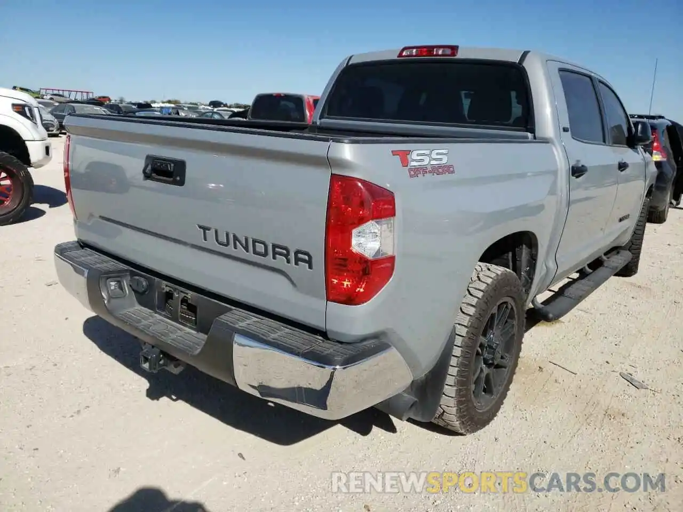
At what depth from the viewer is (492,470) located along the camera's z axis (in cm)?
275

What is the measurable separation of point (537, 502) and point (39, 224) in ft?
23.4

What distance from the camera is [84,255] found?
3002 mm

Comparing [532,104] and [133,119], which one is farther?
[532,104]

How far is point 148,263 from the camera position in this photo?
273 centimetres

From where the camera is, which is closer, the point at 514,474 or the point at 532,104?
the point at 514,474

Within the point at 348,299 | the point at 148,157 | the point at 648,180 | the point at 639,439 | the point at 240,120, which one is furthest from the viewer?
the point at 648,180

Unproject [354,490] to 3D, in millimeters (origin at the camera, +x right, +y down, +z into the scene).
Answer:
(62, 1114, 2547)

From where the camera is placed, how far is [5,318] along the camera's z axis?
4.14 meters

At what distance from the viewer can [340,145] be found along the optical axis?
1899 millimetres

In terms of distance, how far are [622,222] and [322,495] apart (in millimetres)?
3957

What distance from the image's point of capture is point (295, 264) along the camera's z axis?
2.09 metres

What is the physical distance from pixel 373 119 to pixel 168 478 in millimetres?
2845

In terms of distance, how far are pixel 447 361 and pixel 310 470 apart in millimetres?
875

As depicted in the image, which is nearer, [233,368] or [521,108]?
[233,368]

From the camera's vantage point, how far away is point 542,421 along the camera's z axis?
3.18 m

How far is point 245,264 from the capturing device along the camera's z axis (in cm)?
227

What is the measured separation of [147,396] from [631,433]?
2.85 meters

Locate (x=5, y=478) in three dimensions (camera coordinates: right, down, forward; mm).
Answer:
(-1546, 1024, 2463)

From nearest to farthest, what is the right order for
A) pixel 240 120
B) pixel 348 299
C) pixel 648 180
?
pixel 348 299, pixel 240 120, pixel 648 180

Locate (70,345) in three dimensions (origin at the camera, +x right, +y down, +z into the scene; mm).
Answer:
(-1904, 631, 3762)

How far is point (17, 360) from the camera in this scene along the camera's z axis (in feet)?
11.5

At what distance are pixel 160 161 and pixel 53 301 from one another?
275cm
